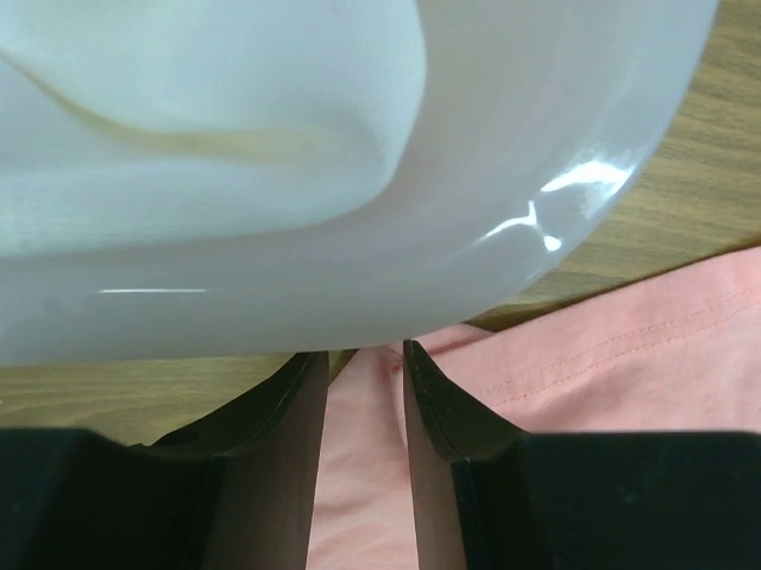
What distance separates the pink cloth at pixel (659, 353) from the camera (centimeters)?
About 19.0 centimeters

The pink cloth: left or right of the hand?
Right

